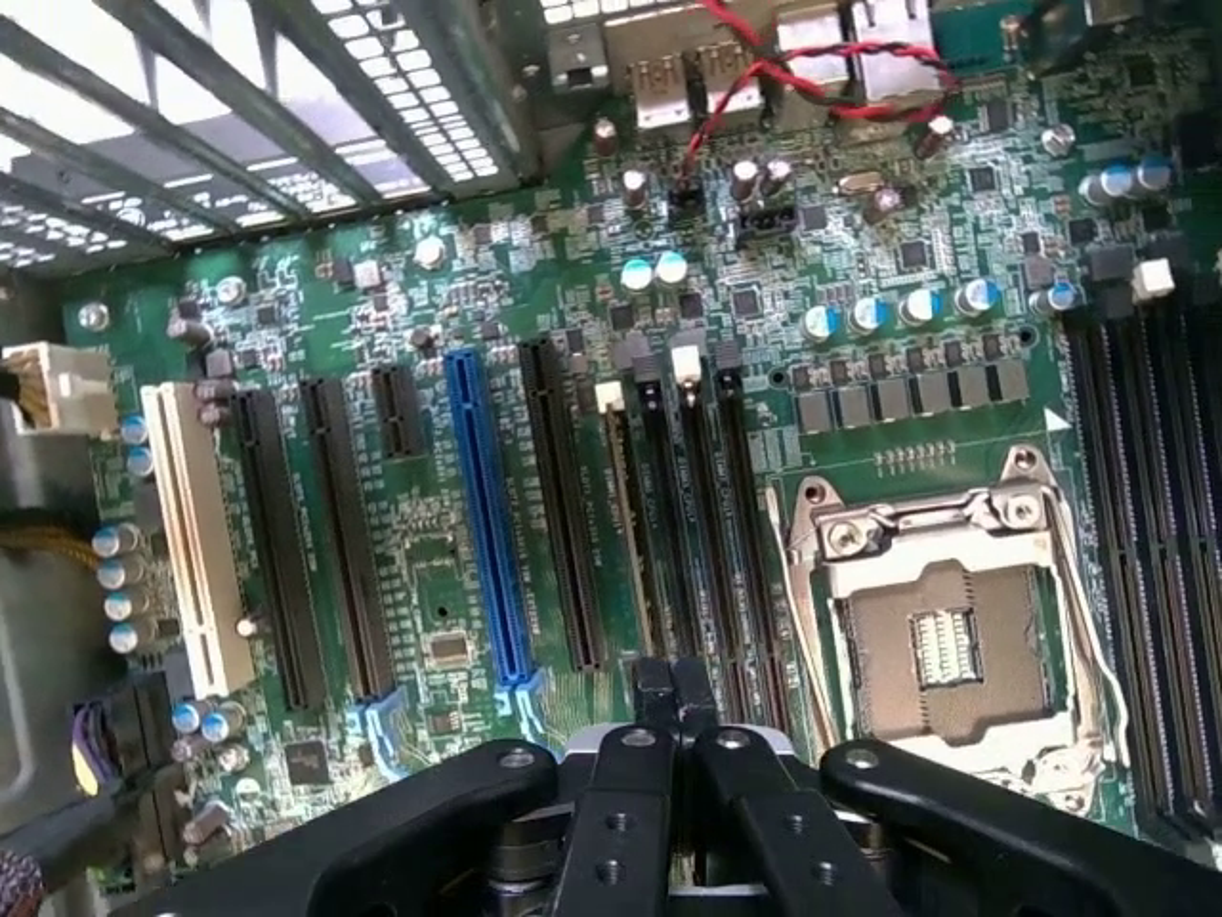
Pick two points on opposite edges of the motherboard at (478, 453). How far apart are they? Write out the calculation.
Actual size ≈ 28.7 cm
Edge pixels: (95, 476), (1132, 414)
Apparent size = √((1132 - 95)² + (476 - 414)²) = 1039 px
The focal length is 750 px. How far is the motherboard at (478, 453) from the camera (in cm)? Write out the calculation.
Depth = focal length × actual size / apparent size = 750 × 28.7 / 1039 = 20.7 cm
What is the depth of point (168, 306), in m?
0.213
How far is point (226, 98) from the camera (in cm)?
13.8
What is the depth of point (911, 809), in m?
0.094
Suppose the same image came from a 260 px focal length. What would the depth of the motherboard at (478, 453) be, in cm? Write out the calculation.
Depth = focal length × actual size / apparent size = 260 × 28.7 / 1039 = 7.2 cm
